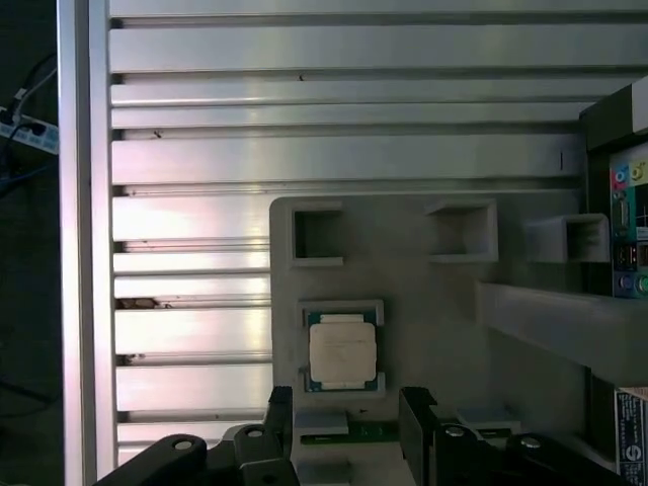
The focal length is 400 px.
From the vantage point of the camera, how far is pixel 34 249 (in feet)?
3.53

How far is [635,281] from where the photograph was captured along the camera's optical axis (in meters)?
0.25

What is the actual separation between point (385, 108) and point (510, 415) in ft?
0.74

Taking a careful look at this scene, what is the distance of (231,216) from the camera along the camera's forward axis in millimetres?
281

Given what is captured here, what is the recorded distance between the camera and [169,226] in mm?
281

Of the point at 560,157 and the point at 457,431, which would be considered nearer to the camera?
the point at 457,431

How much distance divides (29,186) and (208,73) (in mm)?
1064

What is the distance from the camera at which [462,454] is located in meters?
0.11

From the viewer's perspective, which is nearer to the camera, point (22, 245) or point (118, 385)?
point (118, 385)

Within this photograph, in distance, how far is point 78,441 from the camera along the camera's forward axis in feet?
0.90

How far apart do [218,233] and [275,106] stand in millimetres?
98

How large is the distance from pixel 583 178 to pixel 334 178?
17.2 centimetres

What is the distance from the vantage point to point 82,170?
0.919 ft

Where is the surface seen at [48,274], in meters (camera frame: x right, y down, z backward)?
(-0.744, 0.070, -1.076)

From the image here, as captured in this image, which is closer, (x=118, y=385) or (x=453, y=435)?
(x=453, y=435)

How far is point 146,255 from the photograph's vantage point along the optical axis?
0.923 feet

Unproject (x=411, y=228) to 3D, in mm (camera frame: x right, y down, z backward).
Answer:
(61, -14, -276)

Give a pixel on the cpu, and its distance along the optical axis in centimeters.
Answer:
(343, 349), 26.0 centimeters
